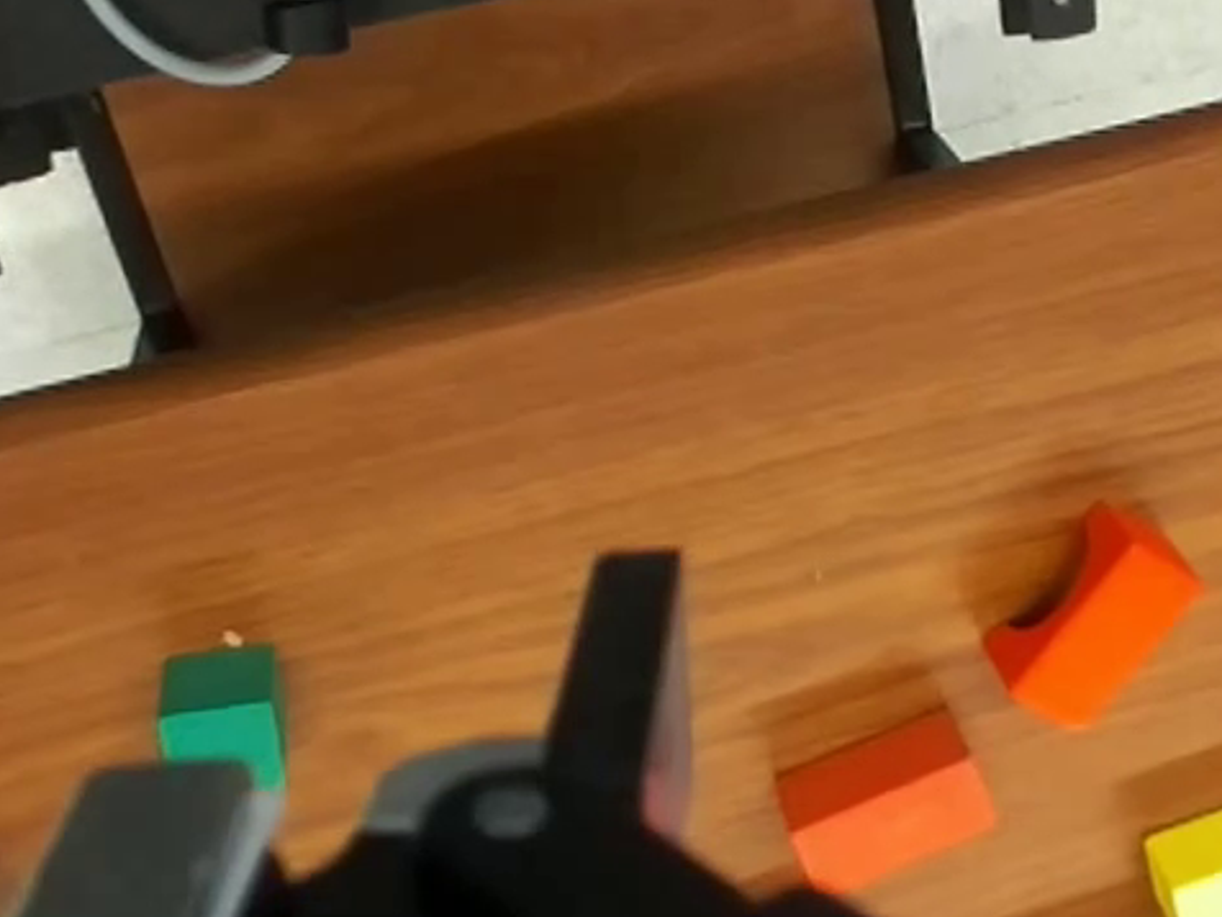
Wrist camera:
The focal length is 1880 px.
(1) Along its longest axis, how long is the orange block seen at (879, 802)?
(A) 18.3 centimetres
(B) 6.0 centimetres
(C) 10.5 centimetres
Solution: B
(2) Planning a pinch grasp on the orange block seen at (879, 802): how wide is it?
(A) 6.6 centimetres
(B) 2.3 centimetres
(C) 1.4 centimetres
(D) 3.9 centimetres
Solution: D
